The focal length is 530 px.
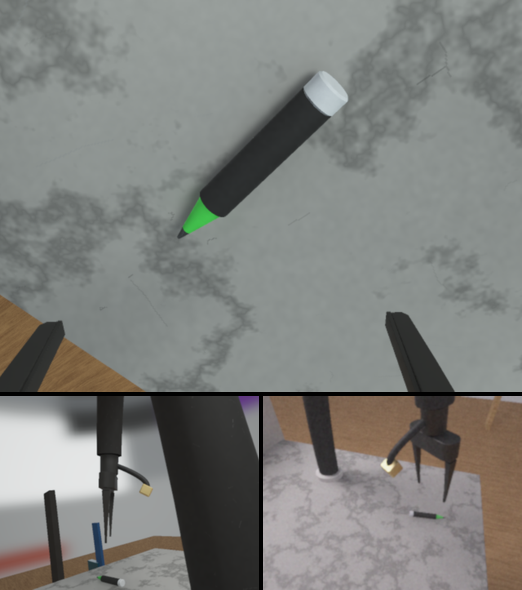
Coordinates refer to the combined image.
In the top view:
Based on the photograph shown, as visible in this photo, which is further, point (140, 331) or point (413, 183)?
point (140, 331)

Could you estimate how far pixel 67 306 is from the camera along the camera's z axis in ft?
0.943

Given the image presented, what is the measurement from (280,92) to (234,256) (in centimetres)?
9.0

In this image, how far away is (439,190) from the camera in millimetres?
243

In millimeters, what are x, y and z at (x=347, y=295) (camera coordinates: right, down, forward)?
(46, 52, 280)

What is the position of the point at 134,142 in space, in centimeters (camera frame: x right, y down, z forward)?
(-5.5, -2.3, 23.2)

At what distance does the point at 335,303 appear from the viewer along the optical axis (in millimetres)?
284

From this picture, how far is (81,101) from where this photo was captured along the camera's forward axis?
0.222m

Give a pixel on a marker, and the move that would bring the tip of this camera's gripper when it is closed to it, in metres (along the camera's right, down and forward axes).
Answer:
(268, 149), offset (0.012, -0.052, 0.075)

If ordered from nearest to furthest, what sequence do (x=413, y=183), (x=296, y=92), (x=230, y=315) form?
(x=296, y=92) < (x=413, y=183) < (x=230, y=315)

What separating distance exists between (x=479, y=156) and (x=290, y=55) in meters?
0.095

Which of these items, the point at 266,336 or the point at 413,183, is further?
the point at 266,336

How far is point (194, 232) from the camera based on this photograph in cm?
25.9

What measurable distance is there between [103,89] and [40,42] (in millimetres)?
29

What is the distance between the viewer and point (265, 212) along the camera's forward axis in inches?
9.90

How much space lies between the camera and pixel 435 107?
0.221 metres

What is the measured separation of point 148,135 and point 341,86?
0.085 m

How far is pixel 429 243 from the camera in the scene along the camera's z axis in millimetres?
260
